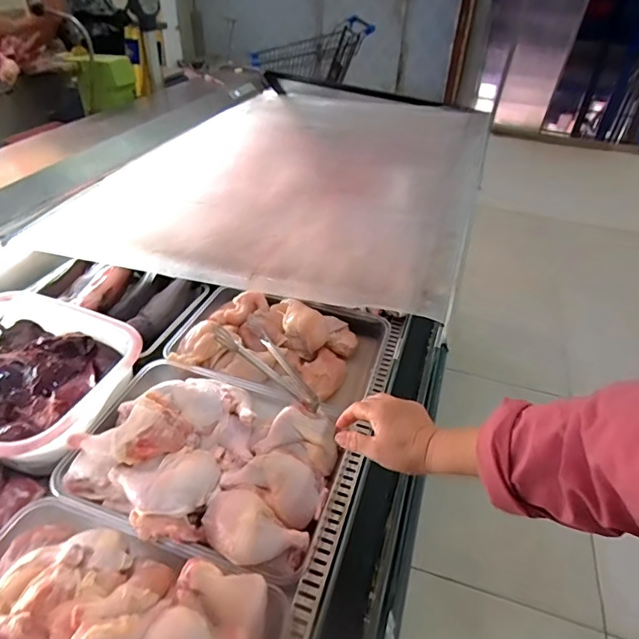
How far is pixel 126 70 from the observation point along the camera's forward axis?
142.8 centimetres

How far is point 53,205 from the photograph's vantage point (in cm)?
107.9

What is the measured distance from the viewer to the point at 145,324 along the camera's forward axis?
1.020m

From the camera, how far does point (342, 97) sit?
173.6 centimetres

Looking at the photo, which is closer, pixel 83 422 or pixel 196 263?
pixel 83 422

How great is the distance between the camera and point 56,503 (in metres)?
0.685

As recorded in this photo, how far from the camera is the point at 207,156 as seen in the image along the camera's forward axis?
5.220 feet

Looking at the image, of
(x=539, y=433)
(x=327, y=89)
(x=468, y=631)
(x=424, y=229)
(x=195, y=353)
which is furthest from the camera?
(x=327, y=89)

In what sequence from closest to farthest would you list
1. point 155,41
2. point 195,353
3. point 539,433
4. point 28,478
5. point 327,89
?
1. point 539,433
2. point 28,478
3. point 195,353
4. point 155,41
5. point 327,89

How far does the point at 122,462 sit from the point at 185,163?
1139mm

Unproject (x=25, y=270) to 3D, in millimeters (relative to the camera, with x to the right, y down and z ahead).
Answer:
(-612, -103, 958)

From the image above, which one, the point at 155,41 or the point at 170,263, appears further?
the point at 155,41

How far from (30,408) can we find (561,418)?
82.1 centimetres

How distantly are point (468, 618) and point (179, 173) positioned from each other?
5.139 feet

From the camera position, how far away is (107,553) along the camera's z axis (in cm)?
62.7

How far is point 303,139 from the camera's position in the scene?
1.547 m

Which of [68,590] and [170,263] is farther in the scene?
[170,263]

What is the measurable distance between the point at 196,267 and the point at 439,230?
582mm

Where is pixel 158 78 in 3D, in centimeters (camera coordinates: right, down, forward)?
(-57.0, -85.4, 160.5)

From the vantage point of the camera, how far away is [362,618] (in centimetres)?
60.8

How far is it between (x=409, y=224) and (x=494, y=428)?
729 millimetres

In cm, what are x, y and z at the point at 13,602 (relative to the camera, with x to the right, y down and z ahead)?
(-36.5, 33.7, 56.1)

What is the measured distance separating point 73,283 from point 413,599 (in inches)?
46.69
